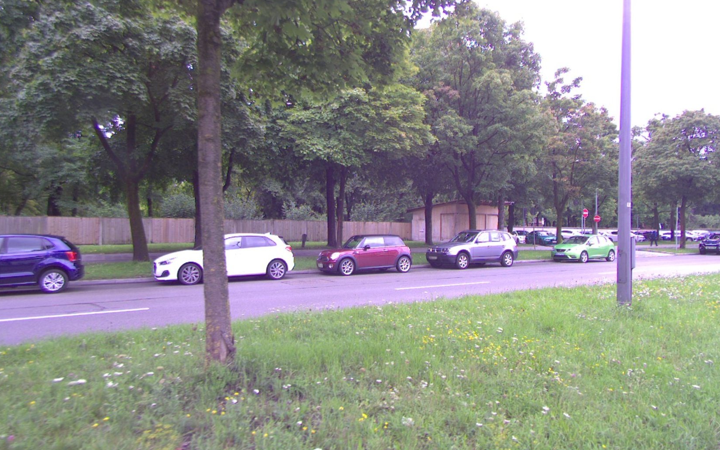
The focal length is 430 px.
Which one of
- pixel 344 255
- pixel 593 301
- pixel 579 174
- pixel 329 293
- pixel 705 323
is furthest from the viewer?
pixel 579 174

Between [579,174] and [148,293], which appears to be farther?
[579,174]

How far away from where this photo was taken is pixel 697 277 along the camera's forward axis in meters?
9.94

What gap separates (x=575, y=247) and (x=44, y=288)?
73.4 feet

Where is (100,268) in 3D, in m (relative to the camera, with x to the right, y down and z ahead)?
(-8.40, 1.36, 13.89)

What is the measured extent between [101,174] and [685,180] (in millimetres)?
41448

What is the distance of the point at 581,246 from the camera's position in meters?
22.9

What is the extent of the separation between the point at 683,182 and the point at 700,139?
3442 mm

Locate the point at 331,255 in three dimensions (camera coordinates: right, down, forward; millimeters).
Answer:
(-1014, 1039, 15244)

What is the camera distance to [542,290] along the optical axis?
8.32 metres

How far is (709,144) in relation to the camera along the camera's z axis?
109 feet

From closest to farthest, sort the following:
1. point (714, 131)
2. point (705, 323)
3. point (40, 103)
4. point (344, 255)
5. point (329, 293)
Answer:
point (705, 323) < point (329, 293) < point (40, 103) < point (344, 255) < point (714, 131)

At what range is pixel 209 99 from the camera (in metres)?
3.33

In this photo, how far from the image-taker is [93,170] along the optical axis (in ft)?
60.9

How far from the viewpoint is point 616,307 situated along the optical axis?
20.4 feet

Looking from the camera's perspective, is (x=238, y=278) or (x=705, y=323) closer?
(x=705, y=323)

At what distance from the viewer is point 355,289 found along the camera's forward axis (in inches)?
410

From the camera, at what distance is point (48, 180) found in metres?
34.3

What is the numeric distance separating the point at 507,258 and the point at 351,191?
143ft

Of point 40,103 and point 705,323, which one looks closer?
point 705,323

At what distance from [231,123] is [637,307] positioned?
37.1ft

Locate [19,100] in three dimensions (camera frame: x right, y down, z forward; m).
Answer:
(-8.78, -3.09, 11.02)

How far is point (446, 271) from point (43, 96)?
13.4m
